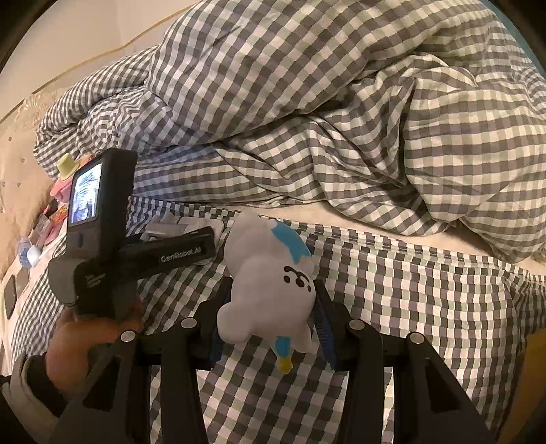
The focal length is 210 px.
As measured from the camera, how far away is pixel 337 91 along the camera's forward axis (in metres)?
0.155

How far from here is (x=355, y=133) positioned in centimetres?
18.1

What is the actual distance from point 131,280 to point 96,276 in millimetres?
29

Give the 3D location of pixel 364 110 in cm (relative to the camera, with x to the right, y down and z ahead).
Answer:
(8.3, -10.8, 15.7)

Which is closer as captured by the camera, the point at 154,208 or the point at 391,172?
the point at 391,172

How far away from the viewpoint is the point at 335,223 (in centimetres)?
23.5

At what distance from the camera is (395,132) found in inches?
5.89

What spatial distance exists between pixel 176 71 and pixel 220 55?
2.12 inches

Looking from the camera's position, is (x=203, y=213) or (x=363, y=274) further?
(x=203, y=213)

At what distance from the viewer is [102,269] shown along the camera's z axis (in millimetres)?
99

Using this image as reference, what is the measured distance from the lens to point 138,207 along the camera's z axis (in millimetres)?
307

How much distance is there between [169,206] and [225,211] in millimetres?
99

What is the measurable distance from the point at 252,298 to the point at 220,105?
0.581 ft

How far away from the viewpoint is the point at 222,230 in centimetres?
24.3

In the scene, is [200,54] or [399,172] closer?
[200,54]

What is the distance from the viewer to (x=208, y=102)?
0.172 metres

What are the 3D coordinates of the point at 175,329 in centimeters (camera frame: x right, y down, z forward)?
(-3.8, 3.9, 7.0)
